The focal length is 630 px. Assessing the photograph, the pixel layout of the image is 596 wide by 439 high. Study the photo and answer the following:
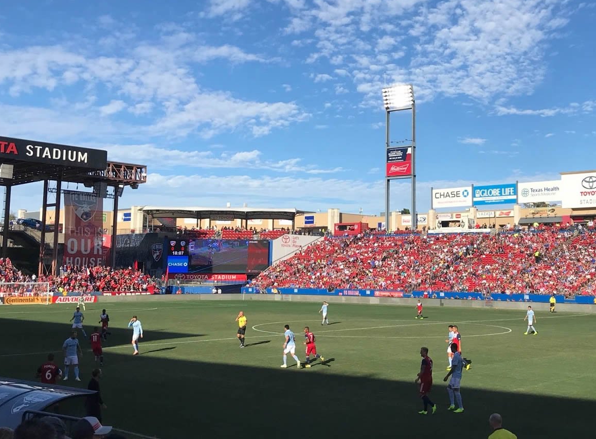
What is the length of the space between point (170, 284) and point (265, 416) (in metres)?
58.2

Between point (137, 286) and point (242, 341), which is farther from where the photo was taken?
point (137, 286)

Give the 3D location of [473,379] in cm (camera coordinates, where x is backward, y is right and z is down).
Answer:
(-2079, 576, 521)

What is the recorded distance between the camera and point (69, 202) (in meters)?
66.8

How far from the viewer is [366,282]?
6709 centimetres

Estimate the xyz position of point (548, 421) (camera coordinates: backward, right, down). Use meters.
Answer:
(-14.98, 5.96, 4.79)

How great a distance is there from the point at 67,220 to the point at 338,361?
49.1 meters

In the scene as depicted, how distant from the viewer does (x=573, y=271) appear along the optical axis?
55.9 m

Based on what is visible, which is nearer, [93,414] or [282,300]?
[93,414]

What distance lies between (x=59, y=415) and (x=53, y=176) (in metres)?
61.3

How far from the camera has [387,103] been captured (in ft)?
254

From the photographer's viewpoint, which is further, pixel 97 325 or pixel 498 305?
pixel 498 305

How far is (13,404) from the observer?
1081 cm

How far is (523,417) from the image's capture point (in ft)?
50.5

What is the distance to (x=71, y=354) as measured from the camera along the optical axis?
73.3 ft

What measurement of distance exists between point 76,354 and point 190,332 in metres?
12.9

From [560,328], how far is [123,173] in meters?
49.8

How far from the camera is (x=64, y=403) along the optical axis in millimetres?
11331

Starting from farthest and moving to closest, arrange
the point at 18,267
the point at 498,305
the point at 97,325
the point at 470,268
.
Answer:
the point at 18,267 → the point at 470,268 → the point at 498,305 → the point at 97,325

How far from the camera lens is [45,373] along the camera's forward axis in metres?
17.8

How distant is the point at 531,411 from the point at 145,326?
2682cm

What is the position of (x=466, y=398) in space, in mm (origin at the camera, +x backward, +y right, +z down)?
(-17992, 4783, 5035)

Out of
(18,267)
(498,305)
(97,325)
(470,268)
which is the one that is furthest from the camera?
(18,267)
